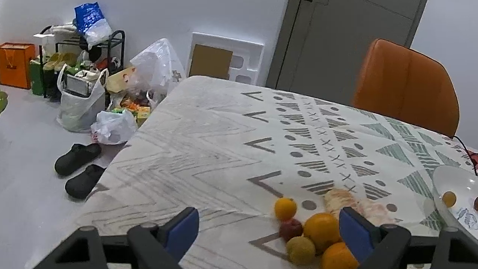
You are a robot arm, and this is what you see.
**How wide do my fingers need to spread to hold the yellow-green fruit @ <300, 250> in metres?**
Approximately 0.027 m

**Find the depth of the small red fruit @ <291, 228>. (Unit: metres)**
Approximately 0.264 m

**Check which of the orange chair @ <406, 86> and the yellow-green fruit @ <300, 250> is farther from the camera.**
The orange chair

